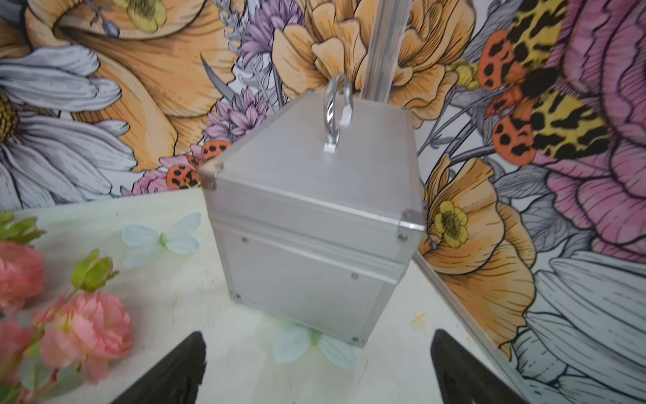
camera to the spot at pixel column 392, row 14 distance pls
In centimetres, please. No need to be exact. 36 centimetres
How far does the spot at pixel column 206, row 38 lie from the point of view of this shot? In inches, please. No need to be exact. 12 inches
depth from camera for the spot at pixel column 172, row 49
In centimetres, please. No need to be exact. 31 centimetres
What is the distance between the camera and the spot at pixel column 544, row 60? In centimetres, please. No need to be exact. 21 centimetres
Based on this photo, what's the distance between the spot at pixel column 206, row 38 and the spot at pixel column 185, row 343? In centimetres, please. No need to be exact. 37 centimetres
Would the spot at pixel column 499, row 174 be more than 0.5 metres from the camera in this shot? no
